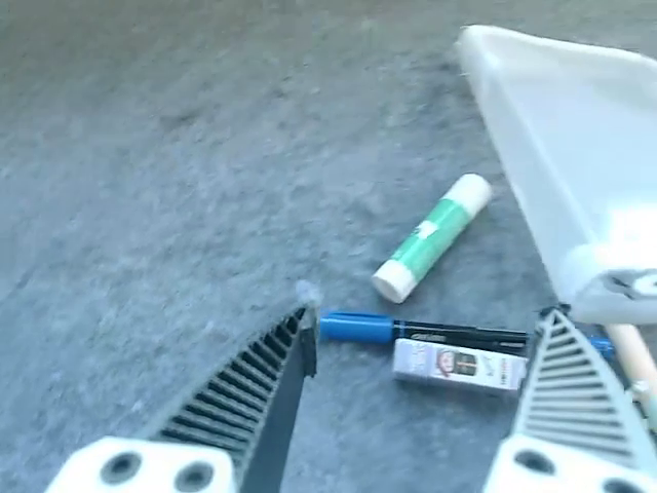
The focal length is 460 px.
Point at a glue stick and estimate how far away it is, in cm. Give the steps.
Location: (431, 236)
Endpoints: (382, 295), (485, 179)
Size in pixels = sqrt((485 - 382)**2 + (295 - 179)**2) = 155 px
Real size ~ 8.6 cm
Distance = focal length * real size / size in pixels = 460 * 8.6 / 155 = 25.5 cm
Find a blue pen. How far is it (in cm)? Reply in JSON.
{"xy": [431, 331], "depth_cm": 22.4}
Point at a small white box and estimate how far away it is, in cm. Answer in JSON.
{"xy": [459, 366], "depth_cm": 20.8}
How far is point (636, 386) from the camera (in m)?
0.20
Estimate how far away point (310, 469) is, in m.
0.21
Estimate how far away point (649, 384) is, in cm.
20.3
